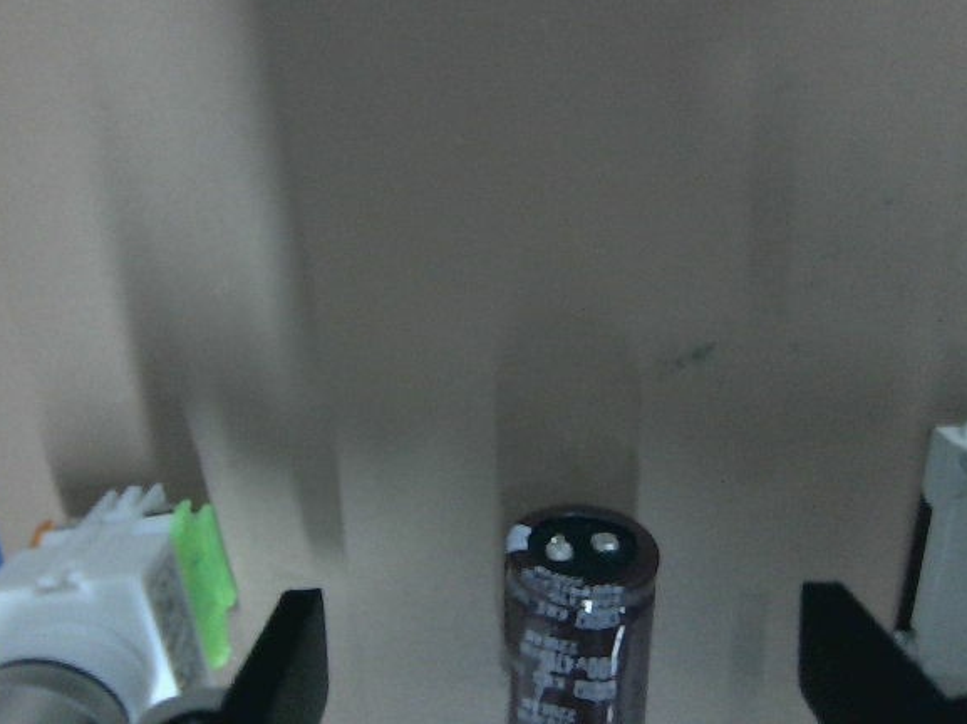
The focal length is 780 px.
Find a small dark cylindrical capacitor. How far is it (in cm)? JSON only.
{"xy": [582, 563], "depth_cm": 15.2}
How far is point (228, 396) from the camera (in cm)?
16.1
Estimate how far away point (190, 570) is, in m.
0.153
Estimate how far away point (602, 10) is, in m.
0.141
